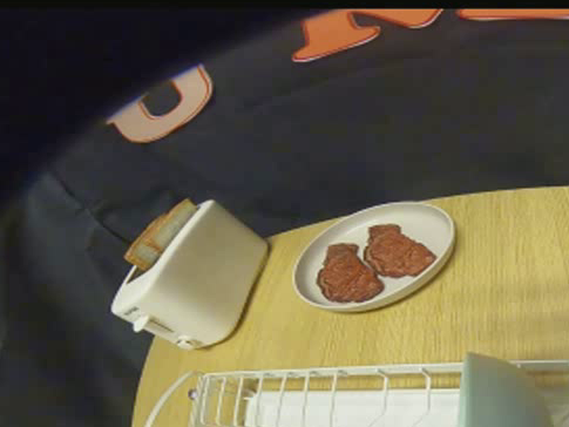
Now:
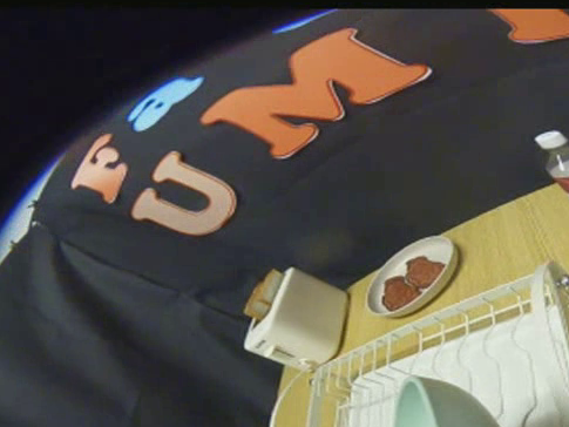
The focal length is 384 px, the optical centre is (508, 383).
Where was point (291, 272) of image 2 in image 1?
[207, 207]
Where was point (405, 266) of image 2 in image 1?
[366, 233]
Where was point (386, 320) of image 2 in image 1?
[316, 312]
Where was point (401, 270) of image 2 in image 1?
[359, 237]
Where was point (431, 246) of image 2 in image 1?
[414, 216]
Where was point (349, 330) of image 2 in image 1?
[254, 305]
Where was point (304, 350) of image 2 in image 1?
[187, 325]
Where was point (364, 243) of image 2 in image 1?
[319, 185]
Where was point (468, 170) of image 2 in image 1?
[496, 124]
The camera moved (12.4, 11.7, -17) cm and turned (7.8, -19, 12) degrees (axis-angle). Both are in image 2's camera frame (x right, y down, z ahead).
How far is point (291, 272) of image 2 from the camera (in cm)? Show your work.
In image 1: (207, 207)
Lens distortion: too large to triangulate
Estimated depth ≈ 63.7 cm
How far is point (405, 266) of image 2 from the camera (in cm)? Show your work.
In image 1: (366, 233)
Lens distortion: too large to triangulate
Estimated depth ≈ 65.6 cm
